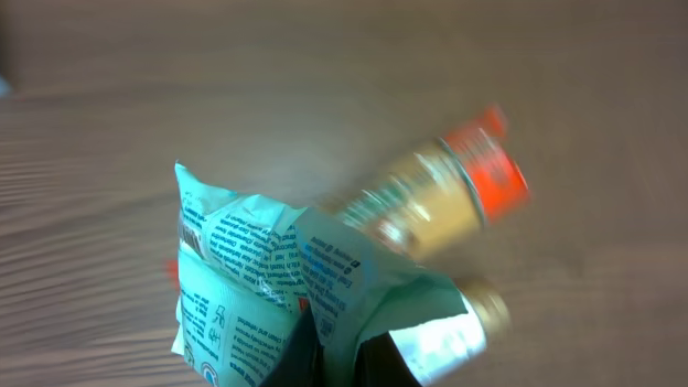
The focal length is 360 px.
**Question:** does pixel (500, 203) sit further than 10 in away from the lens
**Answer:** Yep

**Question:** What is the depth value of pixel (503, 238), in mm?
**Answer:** Roughly 341 mm

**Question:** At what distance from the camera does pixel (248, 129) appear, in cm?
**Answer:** Roughly 32.8 cm

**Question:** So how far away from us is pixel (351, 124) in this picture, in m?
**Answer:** Roughly 0.341 m

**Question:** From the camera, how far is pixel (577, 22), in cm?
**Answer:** Roughly 38.9 cm

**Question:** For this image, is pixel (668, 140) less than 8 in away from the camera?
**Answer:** Nope

